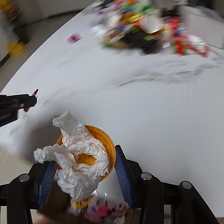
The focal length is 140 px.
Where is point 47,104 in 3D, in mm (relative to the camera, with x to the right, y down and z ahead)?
(-144, -19, 295)

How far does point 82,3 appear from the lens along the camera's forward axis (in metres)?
2.62

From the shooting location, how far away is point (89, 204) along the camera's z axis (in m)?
0.67

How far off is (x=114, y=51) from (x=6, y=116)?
33.0 centimetres

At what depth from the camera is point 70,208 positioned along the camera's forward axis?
0.66 meters

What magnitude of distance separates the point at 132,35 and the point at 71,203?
0.86 m

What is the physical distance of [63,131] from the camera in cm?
11.3

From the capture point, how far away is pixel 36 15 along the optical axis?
2918 millimetres

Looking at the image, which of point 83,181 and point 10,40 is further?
point 10,40

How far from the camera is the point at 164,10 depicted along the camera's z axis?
46.3 cm

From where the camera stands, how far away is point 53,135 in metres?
0.25

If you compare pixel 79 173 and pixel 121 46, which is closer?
pixel 79 173

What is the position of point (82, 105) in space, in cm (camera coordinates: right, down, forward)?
(-6.0, -1.4, 28.2)

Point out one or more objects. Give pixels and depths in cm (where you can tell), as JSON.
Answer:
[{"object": "red wrapper", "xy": [35, 92]}, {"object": "orange cup", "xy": [105, 140], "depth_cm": 12.0}]

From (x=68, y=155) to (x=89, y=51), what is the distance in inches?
14.14

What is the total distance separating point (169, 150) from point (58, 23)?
134.09 inches

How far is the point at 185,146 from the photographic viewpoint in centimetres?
21.2

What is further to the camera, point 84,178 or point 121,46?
point 121,46
